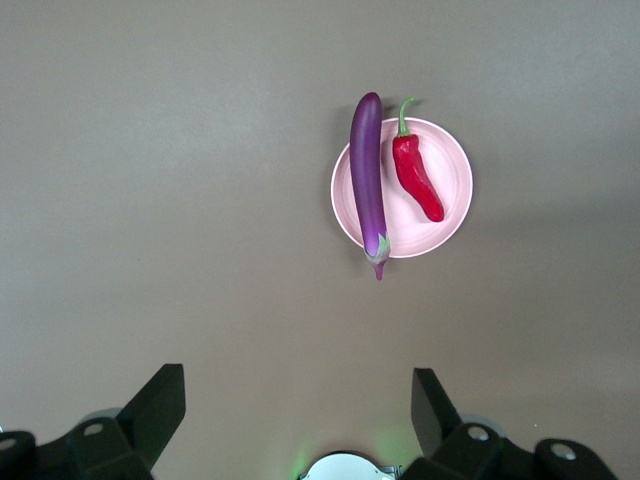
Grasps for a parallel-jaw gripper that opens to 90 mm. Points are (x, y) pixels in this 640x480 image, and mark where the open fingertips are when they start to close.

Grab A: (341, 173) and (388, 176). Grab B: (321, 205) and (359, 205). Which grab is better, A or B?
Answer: A

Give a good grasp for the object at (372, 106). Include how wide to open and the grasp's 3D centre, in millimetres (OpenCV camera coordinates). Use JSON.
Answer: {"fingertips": [[347, 196], [388, 192]], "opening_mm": 58, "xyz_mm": [63, -70, 548]}

